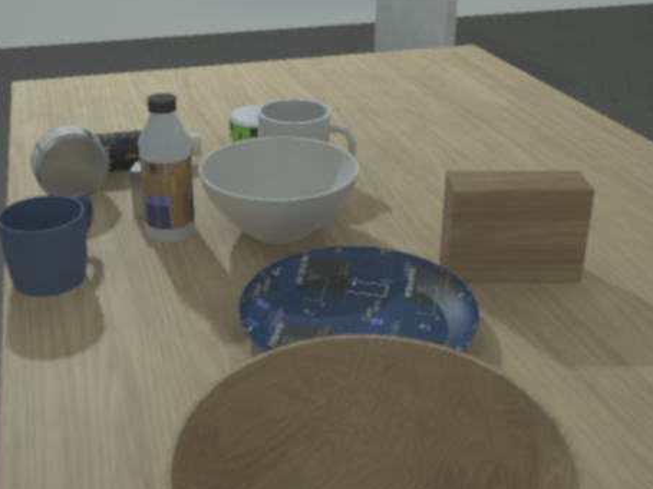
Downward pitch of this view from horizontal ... 29 degrees
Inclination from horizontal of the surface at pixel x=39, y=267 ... 86 degrees
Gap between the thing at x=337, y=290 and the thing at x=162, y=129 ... 0.134 m
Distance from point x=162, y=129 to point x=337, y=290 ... 0.244 m
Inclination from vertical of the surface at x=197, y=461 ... 12 degrees
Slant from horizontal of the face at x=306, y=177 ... 54 degrees
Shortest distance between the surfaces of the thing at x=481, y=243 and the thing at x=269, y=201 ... 0.096 m
